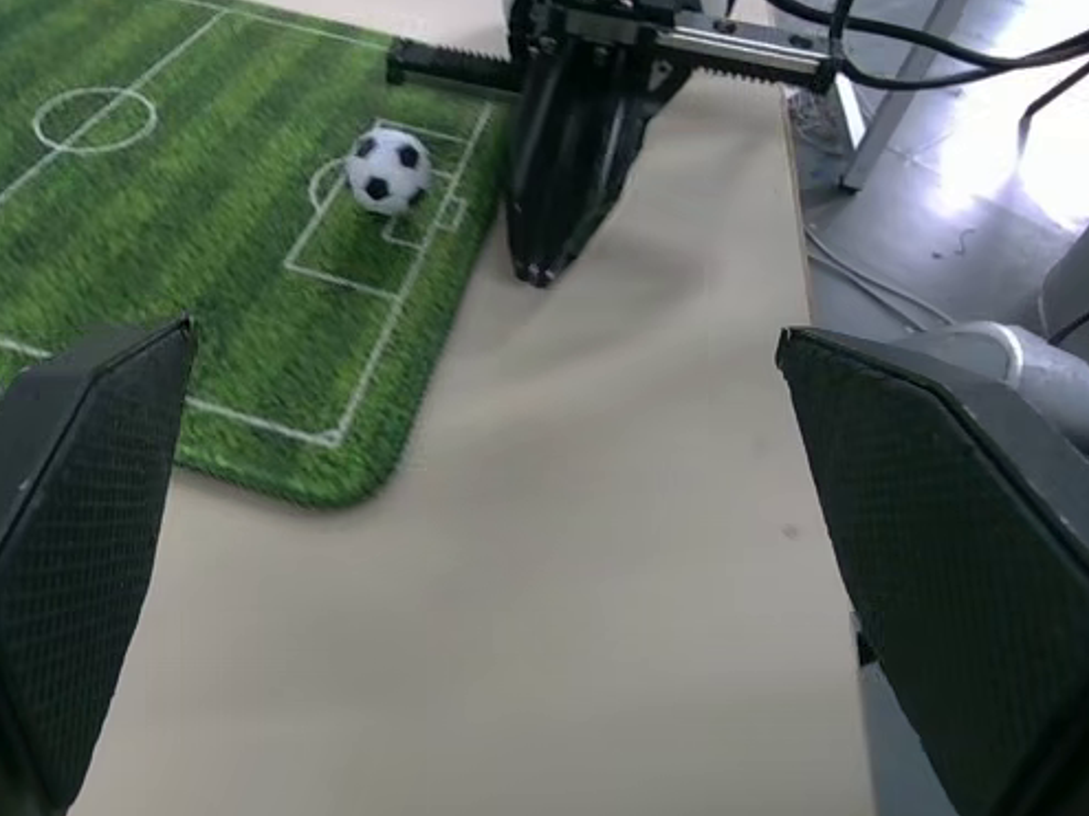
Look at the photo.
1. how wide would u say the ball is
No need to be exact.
A grasp on the ball requires a jaw opening of about 0.02m.
